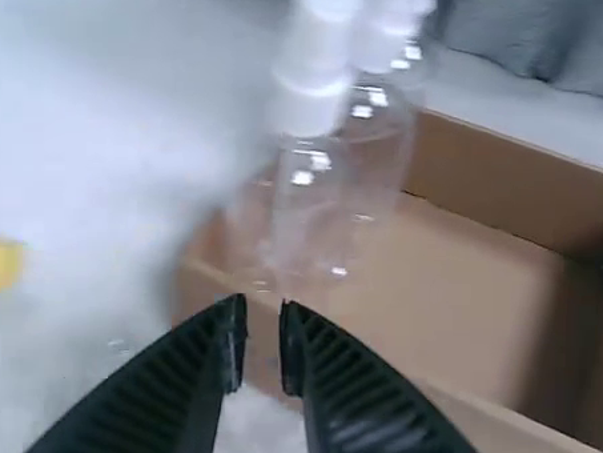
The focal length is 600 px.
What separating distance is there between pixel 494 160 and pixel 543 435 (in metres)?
0.148

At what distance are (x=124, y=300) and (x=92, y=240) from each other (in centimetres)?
4.0

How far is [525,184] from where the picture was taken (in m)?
0.287

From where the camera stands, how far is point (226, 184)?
31.7cm

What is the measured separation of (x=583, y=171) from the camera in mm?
266

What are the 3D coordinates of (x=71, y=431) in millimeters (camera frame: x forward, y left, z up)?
(90, 35, -31)

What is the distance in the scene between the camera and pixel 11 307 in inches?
9.61

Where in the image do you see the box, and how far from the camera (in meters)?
[545, 296], 0.279 meters

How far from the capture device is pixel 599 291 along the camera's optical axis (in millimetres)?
284

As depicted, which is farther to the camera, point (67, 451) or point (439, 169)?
point (439, 169)

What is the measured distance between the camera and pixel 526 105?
40.5 cm

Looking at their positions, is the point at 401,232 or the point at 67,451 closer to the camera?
the point at 67,451

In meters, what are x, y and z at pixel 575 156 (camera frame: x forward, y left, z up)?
(0.368, -0.166, 0.042)

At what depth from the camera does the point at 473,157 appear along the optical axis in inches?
11.51

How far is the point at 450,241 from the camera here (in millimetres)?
298

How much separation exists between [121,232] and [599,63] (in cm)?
30.2

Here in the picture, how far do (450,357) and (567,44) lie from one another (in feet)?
0.758

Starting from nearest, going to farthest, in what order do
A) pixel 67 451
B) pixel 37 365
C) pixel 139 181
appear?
pixel 67 451 → pixel 37 365 → pixel 139 181
